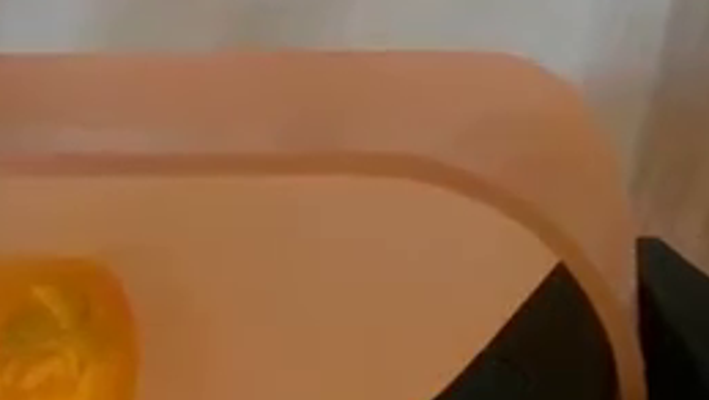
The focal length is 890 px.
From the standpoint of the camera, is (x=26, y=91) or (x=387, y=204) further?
(x=26, y=91)

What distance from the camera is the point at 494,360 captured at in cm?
7.4

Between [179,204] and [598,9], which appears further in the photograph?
[598,9]

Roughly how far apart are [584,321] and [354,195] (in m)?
0.071

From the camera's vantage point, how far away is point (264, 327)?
157mm

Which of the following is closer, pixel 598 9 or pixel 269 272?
pixel 269 272

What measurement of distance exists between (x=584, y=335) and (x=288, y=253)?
81mm

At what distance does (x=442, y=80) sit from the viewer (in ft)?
0.463

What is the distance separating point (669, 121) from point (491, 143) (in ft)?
0.190

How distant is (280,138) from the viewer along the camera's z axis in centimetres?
15.0

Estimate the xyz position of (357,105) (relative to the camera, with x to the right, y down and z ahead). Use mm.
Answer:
(1, -15, 146)

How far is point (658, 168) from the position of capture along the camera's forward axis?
177mm

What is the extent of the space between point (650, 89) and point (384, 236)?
70 mm

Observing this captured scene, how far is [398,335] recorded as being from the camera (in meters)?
0.149

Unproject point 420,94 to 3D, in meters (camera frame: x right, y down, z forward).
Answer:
(0.011, -0.017, 0.142)

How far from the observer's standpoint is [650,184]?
178mm

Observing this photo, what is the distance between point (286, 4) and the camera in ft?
0.690
